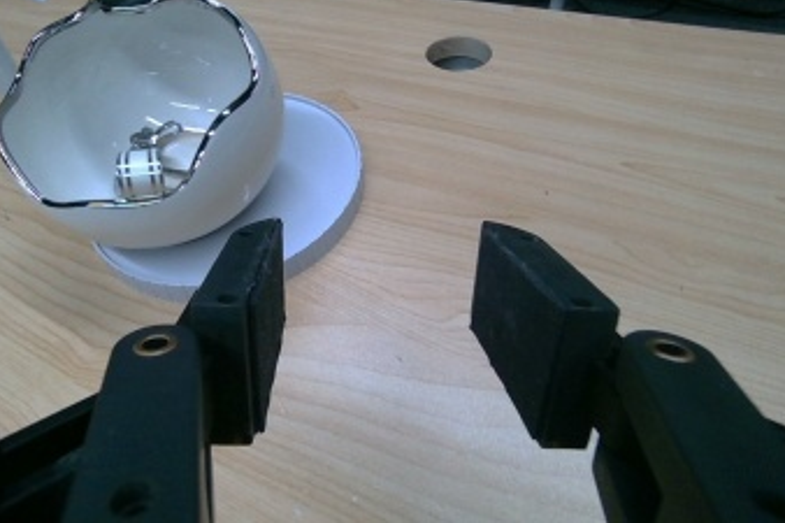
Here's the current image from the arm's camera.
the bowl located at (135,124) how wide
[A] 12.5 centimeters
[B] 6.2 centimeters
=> [A] 12.5 centimeters
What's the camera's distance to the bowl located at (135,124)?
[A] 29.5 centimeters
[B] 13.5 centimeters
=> [A] 29.5 centimeters
